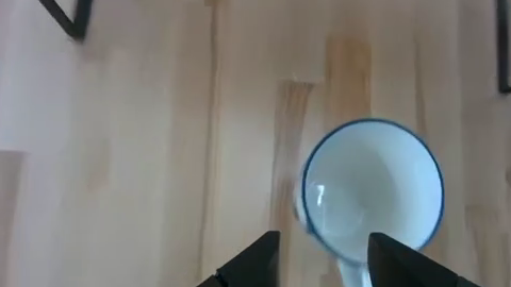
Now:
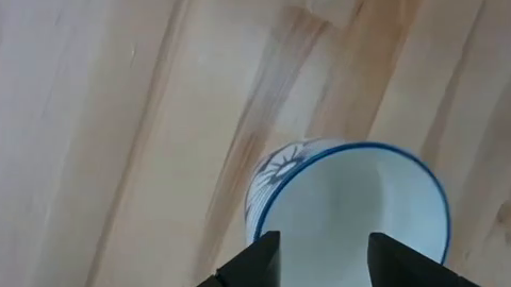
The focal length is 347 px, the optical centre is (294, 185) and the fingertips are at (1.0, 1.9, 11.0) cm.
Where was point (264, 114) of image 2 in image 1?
[288, 160]
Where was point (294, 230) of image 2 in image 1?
[338, 227]
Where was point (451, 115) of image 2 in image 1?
[428, 116]
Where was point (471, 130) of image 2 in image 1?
[448, 121]
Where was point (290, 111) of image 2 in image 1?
[306, 152]
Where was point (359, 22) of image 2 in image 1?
[333, 76]
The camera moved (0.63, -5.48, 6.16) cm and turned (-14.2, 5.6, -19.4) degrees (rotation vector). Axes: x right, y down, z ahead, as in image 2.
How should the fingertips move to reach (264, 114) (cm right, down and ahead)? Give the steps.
Same point in image 1: (288, 160)
Lens distortion: small
Corrected for the turn = (288, 160) rotated by (14.2, -5.6, 19.4) degrees = (277, 65)
Shift in y = 65 - 114 = -49 px
Pixels from centre = 65 - 185 = -120 px
Depth = (focal length · move down - pixels from centre · move ahead) / shift = (347 · (-5.48) - (-120) · 6.16) / (-49) = (-1901.56 - (-739.2)) / (-49) = -1162.36 / (-49) = 23.7 cm
Right of the camera = (x - centre x) · depth / focal length = (264 - 294) · 23.7 / 347 = -2.0 cm
Down from the camera = (y - centre y) · depth / focal length = (114 - 185) · 23.7 / 347 = -4.8 cm
Offset = (right, down, depth) - fingertips = (-2.0, -4.8, 23.7) - (1.0, 1.9, 11.0) = (-3.0, -6.7, 12.7) cm
Between the fingers? no
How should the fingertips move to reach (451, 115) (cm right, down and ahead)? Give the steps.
Same point in image 1: (428, 116)
Lens distortion: small
Corrected for the turn = (428, 116) rotated by (14.2, -5.6, 19.4) degrees = (428, 72)
Shift in y = 72 - 115 = -43 px
Pixels from centre = 72 - 185 = -113 px
Depth = (focal length · move down - pixels from centre · move ahead) / shift = (347 · (-5.48) - (-113) · 6.16) / (-43) = (-1901.56 - (-696.08)) / (-43) = -1205.48 / (-43) = 28.0 cm
Right of the camera = (x - centre x) · depth / focal length = (451 - 294) · 28.0 / 347 = 12.7 cm
Down from the camera = (y - centre y) · depth / focal length = (115 - 185) · 28.0 / 347 = -5.6 cm
Offset = (right, down, depth) - fingertips = (12.7, -5.6, 28.0) - (1.0, 1.9, 11.0) = (11.7, -7.5, 17.0) cm
Between the fingers? no
